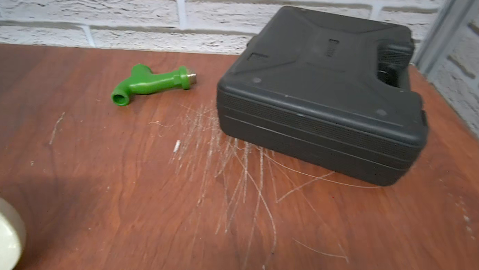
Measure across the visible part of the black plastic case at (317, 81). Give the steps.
Physical size: about 17.7 cm
Opposite edges: (240, 55), (426, 118)
Size in the image = sqrt((426 - 240)^2 + (118 - 55)^2) = 196 px
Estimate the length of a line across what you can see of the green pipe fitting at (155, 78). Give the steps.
Physical size: about 9.1 cm
Opposite edges: (114, 89), (187, 70)
Size in the image = sqrt((187 - 114)^2 + (89 - 70)^2) = 75 px
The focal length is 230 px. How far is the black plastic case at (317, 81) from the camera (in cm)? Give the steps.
Distance from the camera = focal length * physical size / size in the image = 230 * 17.7 / 196 = 20.8 cm
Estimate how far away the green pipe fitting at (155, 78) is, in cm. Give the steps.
Distance from the camera = focal length * physical size / size in the image = 230 * 9.1 / 75 = 27.9 cm
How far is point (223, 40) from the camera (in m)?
0.404
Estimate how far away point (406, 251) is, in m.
0.182
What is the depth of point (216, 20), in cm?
38.5
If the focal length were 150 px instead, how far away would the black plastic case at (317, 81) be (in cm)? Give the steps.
Distance from the camera = focal length * physical size / size in the image = 150 * 17.7 / 196 = 13.5 cm
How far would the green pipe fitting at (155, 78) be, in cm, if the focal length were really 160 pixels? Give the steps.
Distance from the camera = focal length * physical size / size in the image = 160 * 9.1 / 75 = 19.4 cm
